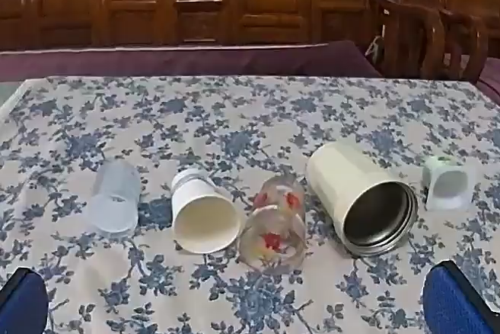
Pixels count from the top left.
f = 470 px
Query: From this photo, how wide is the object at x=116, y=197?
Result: 5.0 cm
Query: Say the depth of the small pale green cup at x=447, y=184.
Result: 54.1 cm
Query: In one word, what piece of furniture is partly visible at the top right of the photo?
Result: Chair
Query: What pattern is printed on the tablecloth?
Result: The tablecloth has a blue floral pattern on a pale background.
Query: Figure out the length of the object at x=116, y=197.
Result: 8.9 cm
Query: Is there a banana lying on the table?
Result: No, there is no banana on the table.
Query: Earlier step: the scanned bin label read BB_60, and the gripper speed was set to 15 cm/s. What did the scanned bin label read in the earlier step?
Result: It read BB_60
